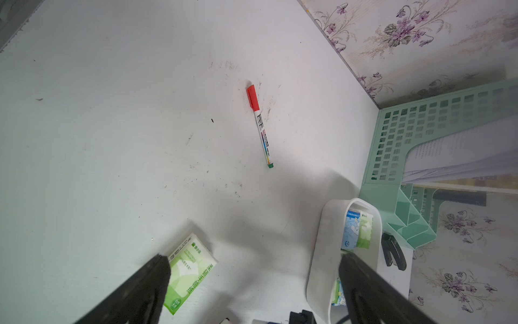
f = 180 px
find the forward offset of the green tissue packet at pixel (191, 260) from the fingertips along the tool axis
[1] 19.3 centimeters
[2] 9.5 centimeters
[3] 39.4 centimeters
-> [2] 9.5 centimeters
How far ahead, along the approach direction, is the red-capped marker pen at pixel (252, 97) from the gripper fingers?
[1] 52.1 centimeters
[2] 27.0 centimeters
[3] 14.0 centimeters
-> [2] 27.0 centimeters
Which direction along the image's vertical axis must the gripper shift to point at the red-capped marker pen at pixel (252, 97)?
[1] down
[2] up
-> [2] up
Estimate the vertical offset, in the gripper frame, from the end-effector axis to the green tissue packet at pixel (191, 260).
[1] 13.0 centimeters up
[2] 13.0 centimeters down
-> [2] 13.0 centimeters down
